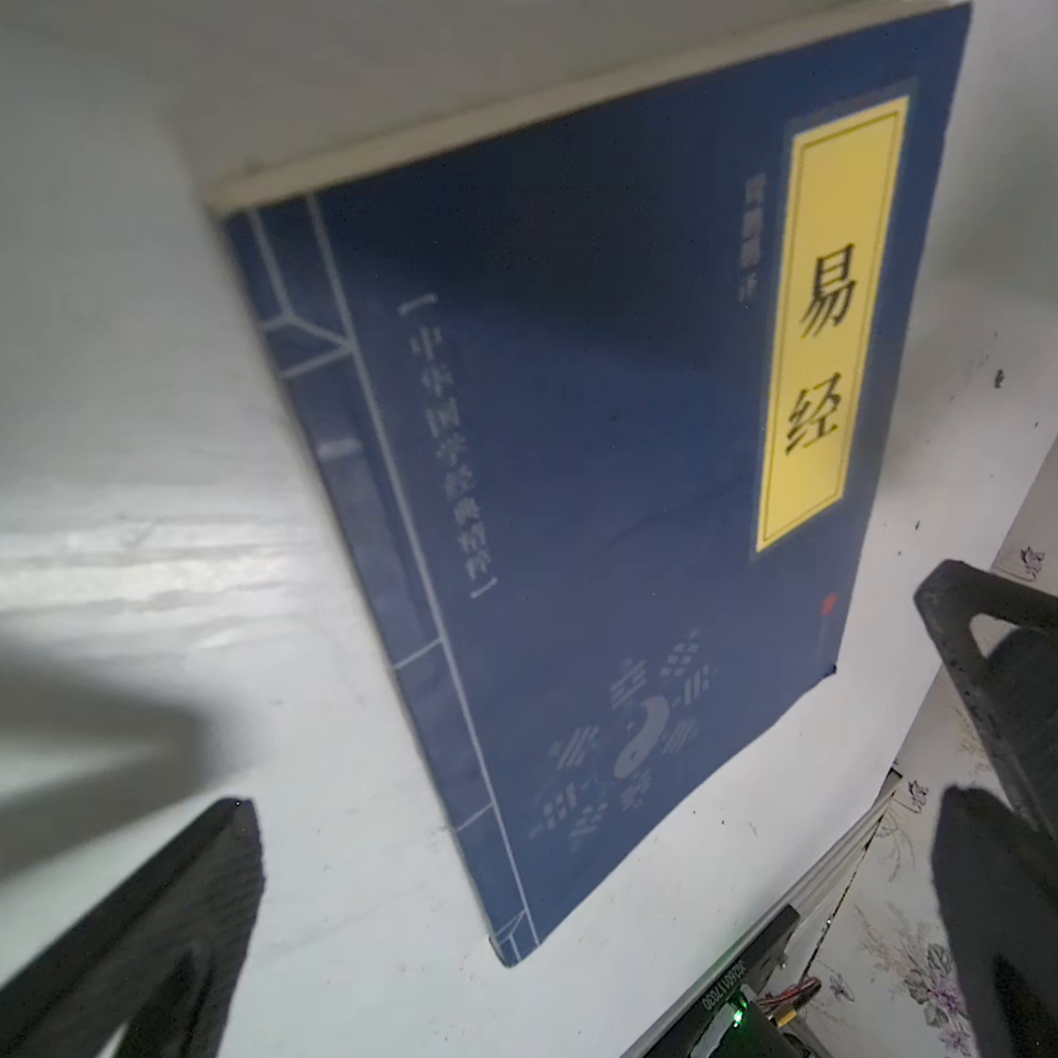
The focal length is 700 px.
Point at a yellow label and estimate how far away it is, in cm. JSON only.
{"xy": [840, 153], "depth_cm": 12.2}
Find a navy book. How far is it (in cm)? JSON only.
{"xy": [585, 301], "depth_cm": 9.8}
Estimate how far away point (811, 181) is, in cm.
12.1
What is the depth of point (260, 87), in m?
0.069
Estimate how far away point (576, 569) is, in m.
0.123
